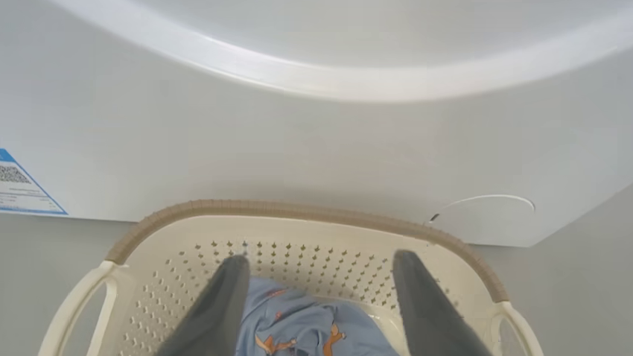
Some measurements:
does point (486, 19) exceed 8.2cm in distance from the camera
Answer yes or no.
Yes
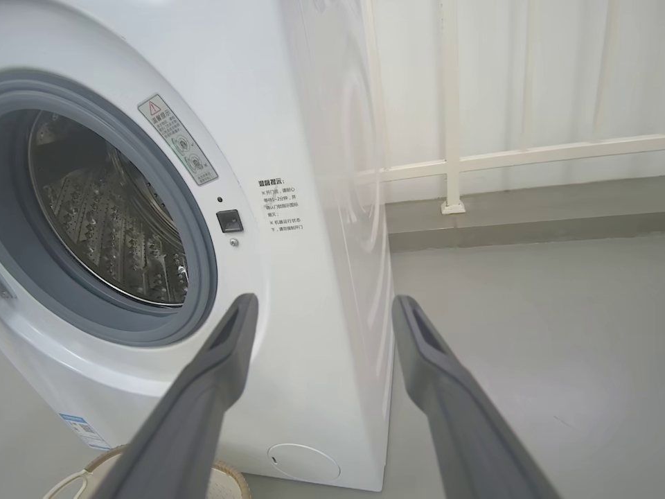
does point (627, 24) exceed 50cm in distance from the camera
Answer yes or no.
Yes
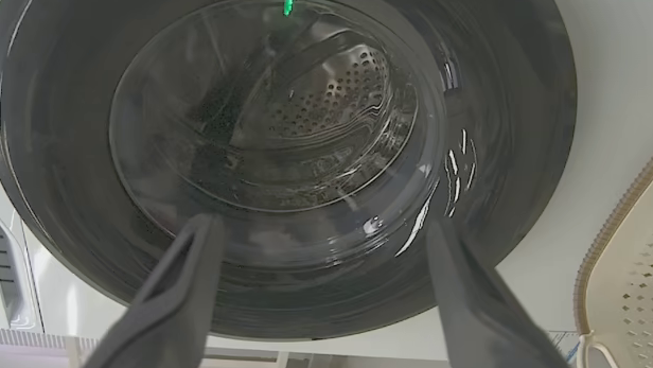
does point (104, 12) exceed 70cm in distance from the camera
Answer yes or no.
No
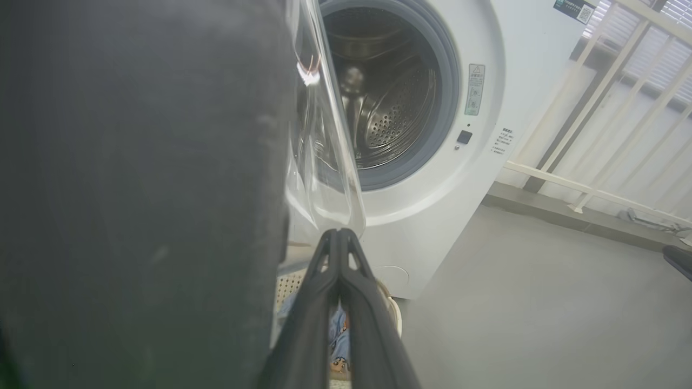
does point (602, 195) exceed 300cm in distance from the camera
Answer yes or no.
No
